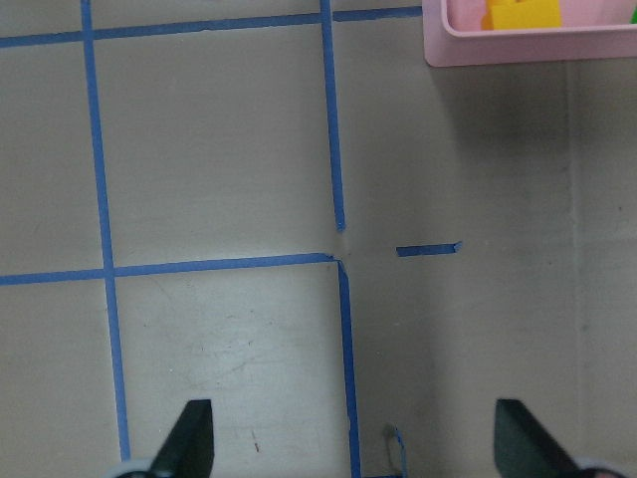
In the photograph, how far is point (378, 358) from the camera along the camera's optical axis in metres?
0.479

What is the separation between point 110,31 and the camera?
463 mm

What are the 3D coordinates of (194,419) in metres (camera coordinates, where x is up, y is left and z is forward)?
(-0.050, 0.036, 0.130)

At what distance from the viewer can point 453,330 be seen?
18.77 inches

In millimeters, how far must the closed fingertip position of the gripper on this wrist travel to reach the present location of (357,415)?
346

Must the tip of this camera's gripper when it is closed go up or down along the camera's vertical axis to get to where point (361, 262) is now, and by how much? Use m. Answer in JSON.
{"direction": "up", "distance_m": 0.035}

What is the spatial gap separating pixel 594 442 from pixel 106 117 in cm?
60.7

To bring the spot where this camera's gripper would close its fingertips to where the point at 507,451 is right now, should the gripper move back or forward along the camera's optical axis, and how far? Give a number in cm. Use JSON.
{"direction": "back", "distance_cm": 2.5}

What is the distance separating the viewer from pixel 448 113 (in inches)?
18.34

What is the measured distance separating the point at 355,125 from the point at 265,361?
10.23 inches

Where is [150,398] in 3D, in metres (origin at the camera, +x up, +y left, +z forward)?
(-0.165, 0.178, 0.482)

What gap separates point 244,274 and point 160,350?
0.118 meters

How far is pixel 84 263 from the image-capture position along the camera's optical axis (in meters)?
0.475

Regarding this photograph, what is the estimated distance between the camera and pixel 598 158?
1.533 ft

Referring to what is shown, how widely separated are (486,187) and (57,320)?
46.2 centimetres

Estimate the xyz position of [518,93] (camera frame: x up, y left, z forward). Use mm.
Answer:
(149, -198, 464)

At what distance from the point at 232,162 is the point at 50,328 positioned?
256mm

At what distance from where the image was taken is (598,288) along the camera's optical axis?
1.554 feet

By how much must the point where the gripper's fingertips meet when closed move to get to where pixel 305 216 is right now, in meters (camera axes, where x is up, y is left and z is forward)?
(0.082, 0.029, 0.312)

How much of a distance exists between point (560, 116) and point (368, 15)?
8.59 inches

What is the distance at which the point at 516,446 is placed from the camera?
130mm

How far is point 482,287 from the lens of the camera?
1.556ft
